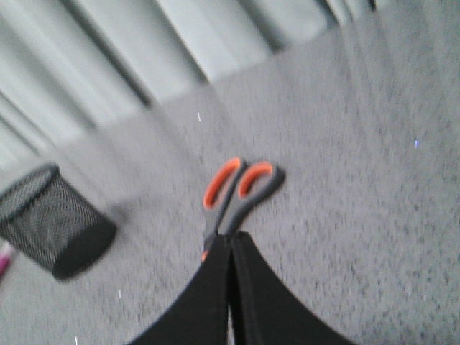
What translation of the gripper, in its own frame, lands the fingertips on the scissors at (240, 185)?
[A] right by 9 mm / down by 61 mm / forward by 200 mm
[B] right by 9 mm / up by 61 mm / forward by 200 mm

A

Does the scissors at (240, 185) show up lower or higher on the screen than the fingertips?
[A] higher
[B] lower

A

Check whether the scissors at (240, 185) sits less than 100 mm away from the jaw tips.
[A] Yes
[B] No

B

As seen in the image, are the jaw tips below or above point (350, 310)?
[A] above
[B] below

A

